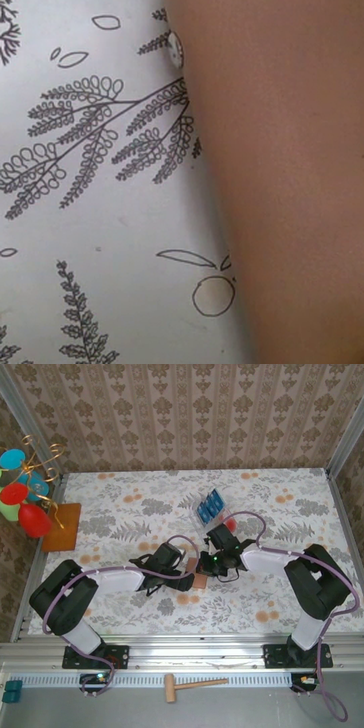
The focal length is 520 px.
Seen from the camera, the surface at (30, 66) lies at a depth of 0.099 metres.
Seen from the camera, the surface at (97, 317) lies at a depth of 0.099 metres.
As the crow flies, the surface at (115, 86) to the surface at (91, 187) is 0.021 metres.
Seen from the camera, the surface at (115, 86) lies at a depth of 0.103 metres.
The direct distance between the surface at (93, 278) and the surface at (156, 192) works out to 0.021 metres.
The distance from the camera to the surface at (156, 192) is 0.103 metres.
